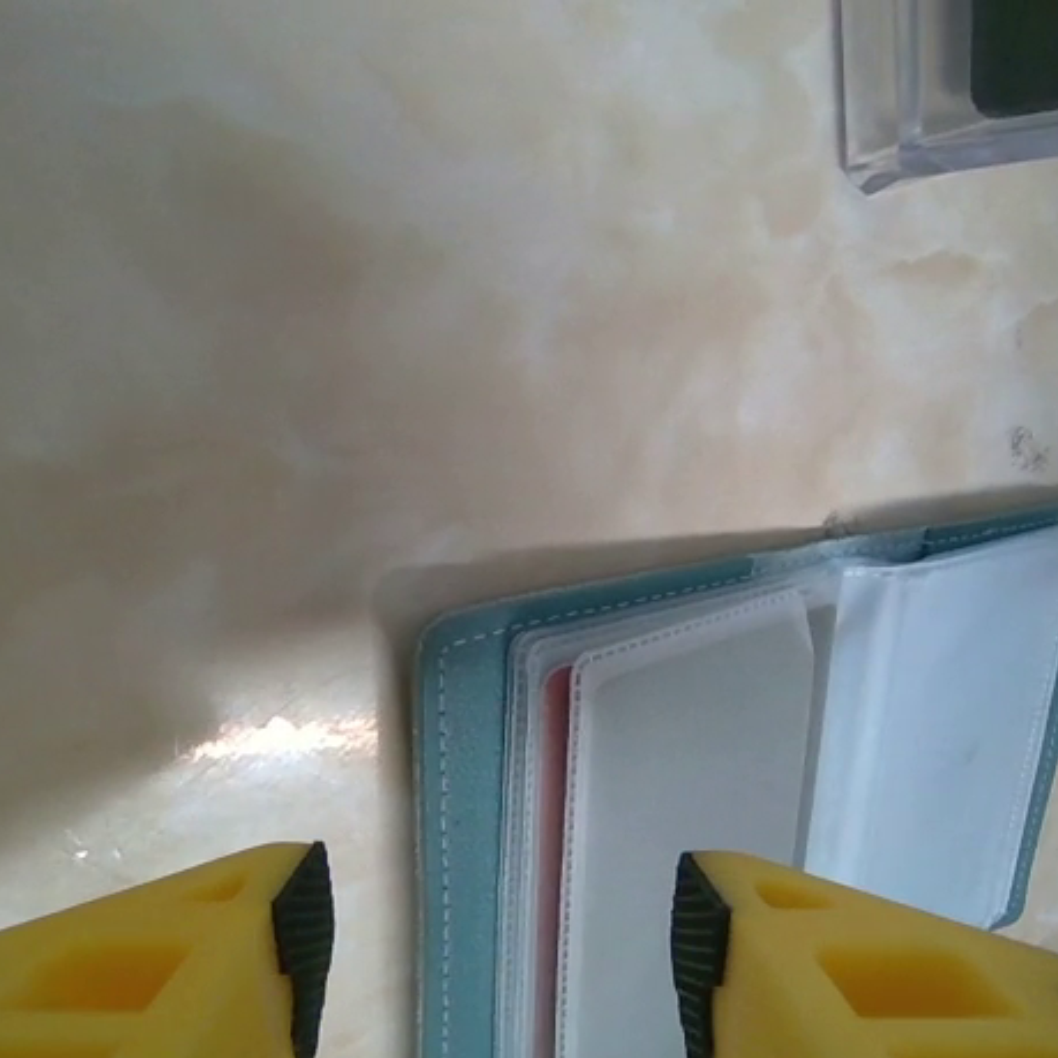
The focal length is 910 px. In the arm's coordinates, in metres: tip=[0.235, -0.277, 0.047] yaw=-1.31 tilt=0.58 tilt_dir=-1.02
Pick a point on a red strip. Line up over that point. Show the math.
Red strip: at (552, 773)
Where the gripper would land: (370, 754)
Gap right in the picture ≈ 0.022 m
Gap up in the picture ≈ -0.005 m
Picture right, in the arm's axes = (cos(yaw), sin(yaw)) = (cos(-1.31), sin(-1.31)) = (0.258, -0.966)
Picture up, in the arm's axes = (-sin(yaw), cos(yaw)) = (0.966, 0.258)
Move = gap right * picture right + gap up * picture up = 0.022 * (0.258, -0.966) + (-0.005) * (0.966, 0.258) = (0.001, -0.023) m
Target = tip + move = (0.235, -0.277) + (0.001, -0.023) = (0.236, -0.300) m
Length of the move = sqrt(0.001^2 + (-0.023)^2) = 0.023 m
Lined up already (within 0.02 m)? 0.023 >= 0.02, so no
